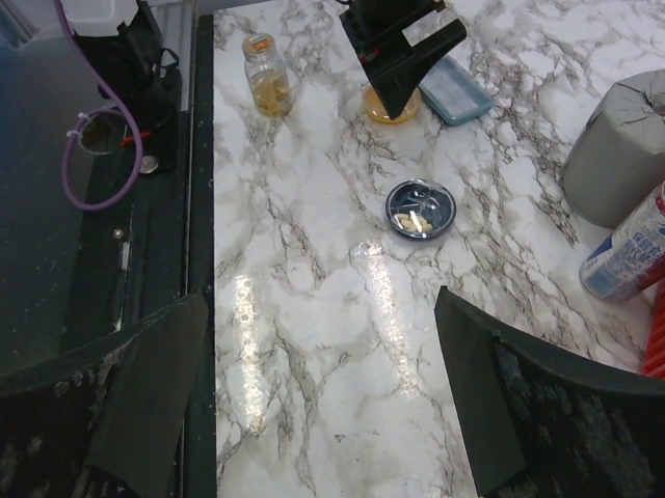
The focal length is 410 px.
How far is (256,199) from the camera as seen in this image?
1.588 feet

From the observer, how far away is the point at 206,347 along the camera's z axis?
1.325ft

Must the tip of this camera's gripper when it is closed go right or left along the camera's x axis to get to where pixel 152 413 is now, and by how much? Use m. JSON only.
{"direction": "left", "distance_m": 0.042}

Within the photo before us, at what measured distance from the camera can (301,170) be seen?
1.639 feet

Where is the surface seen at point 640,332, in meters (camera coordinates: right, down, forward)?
(0.281, 0.075, 0.372)

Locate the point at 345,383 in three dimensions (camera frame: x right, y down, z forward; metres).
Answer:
(0.009, 0.121, 0.373)

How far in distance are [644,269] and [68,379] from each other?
0.396 metres

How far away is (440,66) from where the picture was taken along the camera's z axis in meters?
0.555

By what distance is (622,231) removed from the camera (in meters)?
0.333

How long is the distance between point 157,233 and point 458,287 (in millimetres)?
341

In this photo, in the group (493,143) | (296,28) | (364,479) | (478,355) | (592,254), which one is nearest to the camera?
(478,355)

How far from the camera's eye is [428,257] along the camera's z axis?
42.7 centimetres

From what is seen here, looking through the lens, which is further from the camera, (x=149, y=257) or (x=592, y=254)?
(x=149, y=257)

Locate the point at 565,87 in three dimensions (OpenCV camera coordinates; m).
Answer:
(0.303, -0.216, 0.531)

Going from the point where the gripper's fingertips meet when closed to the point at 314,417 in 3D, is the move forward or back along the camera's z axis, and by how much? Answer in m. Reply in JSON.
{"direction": "forward", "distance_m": 0.212}

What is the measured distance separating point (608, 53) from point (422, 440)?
0.571 meters

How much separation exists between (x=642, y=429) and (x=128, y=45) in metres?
0.521

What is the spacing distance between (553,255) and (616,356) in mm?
109

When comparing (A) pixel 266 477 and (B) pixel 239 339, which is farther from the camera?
(B) pixel 239 339

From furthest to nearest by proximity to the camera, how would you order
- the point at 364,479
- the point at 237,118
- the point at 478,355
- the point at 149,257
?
the point at 237,118 → the point at 149,257 → the point at 364,479 → the point at 478,355

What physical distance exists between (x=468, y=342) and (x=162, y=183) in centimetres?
48.1

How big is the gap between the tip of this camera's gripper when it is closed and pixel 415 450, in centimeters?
25.3

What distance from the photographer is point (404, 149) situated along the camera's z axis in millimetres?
502

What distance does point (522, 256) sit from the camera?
41.9cm

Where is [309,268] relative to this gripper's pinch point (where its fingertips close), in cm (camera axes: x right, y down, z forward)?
(-2.2, -0.2, 28.5)

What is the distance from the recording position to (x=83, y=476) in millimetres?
78

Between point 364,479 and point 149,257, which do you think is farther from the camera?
point 149,257
